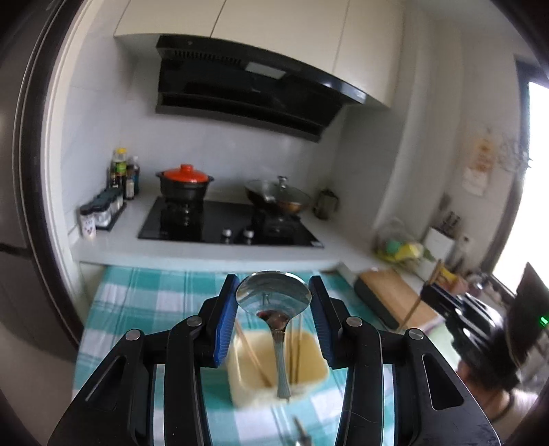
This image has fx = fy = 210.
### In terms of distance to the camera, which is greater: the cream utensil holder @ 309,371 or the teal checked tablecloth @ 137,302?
The teal checked tablecloth sits farther back.

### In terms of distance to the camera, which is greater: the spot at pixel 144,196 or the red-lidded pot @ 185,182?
The spot at pixel 144,196 sits farther back.

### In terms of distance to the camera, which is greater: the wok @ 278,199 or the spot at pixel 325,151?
The spot at pixel 325,151 sits farther back.

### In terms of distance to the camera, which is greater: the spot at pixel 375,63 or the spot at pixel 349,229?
The spot at pixel 349,229 sits farther back.

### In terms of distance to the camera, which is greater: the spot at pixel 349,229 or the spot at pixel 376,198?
The spot at pixel 349,229 sits farther back.

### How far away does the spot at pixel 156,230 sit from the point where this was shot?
70.9 centimetres from the camera.

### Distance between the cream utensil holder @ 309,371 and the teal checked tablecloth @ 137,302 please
approx 46.3 centimetres

